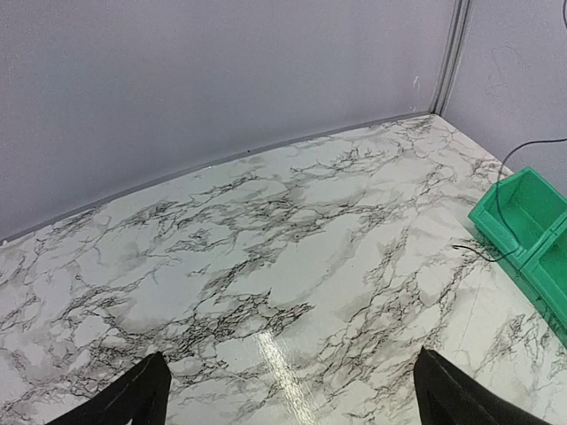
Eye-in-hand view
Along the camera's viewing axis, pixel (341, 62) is 529 mm out.
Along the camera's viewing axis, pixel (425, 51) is 590 mm out.
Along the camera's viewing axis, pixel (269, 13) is 408 mm out.
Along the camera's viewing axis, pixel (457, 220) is 440 mm out.
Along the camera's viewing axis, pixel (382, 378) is 284 mm out.
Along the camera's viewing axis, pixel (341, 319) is 335 mm out.
